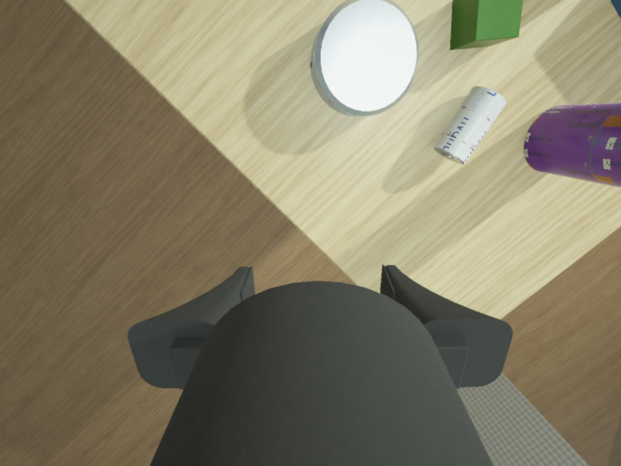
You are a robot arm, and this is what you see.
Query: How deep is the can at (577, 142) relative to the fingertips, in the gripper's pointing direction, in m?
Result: ~0.146 m
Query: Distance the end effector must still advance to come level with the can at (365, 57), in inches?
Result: ~5.9 in
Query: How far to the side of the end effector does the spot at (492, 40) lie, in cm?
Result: right by 14.2 cm
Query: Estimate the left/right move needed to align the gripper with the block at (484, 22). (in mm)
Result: right by 130 mm
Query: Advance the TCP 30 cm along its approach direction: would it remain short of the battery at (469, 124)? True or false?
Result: false
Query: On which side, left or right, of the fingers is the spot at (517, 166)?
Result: right
